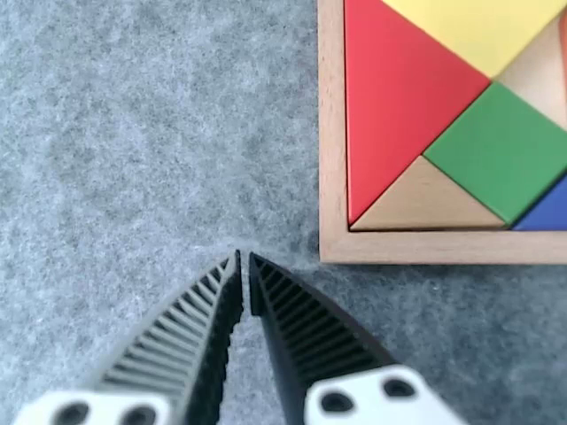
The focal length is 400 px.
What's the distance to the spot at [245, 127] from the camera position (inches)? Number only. 6.3
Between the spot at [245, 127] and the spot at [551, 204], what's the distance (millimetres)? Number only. 109
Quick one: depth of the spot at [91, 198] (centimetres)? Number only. 16.7
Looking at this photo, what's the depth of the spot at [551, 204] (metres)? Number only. 0.125
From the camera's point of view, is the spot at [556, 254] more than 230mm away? nope
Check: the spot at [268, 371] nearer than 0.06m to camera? nope
